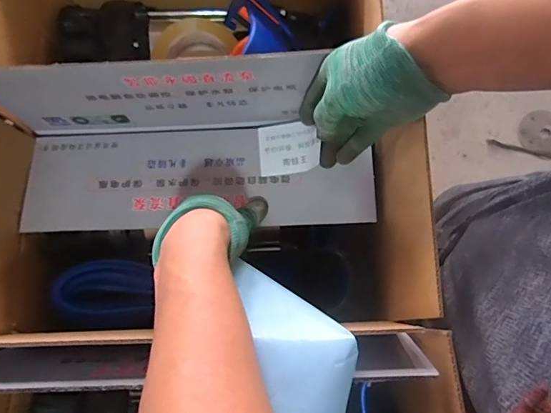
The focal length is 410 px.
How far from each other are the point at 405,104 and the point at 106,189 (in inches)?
13.15

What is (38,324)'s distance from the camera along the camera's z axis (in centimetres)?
45.6

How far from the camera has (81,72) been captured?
391 mm

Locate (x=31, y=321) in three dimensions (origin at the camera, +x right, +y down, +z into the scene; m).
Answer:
(-0.260, 0.122, 0.454)

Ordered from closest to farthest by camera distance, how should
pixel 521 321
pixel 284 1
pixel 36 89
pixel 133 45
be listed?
pixel 521 321 < pixel 36 89 < pixel 133 45 < pixel 284 1

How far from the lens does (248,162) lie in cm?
47.6

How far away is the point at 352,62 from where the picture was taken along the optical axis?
0.32 metres

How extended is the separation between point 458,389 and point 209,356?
18.7 cm

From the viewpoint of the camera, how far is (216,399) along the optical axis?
0.732 feet

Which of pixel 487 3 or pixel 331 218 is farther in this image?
pixel 331 218

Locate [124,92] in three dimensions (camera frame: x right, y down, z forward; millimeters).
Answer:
(-151, -115, 424)

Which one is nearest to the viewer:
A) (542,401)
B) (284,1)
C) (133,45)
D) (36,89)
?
(542,401)

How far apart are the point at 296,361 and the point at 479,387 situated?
12.7cm

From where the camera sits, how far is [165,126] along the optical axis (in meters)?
0.49

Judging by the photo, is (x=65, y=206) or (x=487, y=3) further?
(x=65, y=206)

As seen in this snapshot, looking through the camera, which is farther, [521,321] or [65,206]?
[65,206]

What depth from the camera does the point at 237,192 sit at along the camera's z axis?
0.47 meters

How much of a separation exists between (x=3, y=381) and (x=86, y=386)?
0.07m

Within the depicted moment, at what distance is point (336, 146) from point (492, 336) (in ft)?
0.75

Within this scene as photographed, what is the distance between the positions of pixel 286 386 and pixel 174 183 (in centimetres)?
26.9

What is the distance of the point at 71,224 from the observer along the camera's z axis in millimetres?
457

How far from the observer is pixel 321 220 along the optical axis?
0.49m

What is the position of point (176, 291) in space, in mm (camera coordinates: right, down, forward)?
(-65, 56, 276)
